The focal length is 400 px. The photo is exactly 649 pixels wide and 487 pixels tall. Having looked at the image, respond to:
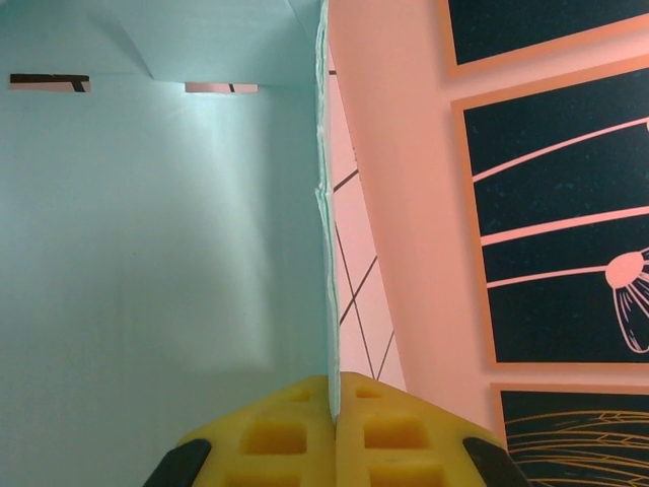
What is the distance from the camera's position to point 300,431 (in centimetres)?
7.0

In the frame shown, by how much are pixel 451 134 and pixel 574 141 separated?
11.5 cm

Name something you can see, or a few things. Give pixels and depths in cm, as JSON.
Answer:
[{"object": "peach wall", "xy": [406, 203], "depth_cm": 45.8}]

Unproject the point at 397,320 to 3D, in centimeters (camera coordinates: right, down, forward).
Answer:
(9.1, 9.0, 50.1)

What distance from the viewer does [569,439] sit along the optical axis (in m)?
0.51

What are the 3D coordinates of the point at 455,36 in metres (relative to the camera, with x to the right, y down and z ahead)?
(0.127, -0.204, 0.383)

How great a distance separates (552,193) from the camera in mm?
407

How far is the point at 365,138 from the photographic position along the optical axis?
1.441ft

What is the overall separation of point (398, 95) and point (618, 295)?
316 mm

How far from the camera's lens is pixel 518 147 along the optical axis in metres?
0.40

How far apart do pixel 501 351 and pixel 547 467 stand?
0.622 feet

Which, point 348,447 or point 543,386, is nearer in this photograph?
point 348,447

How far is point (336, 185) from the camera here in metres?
0.36

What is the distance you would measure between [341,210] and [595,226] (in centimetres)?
26.4

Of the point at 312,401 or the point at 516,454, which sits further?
the point at 516,454

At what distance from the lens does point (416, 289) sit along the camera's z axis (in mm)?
493

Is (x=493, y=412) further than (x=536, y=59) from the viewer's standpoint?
Yes

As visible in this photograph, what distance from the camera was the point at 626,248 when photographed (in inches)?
15.88
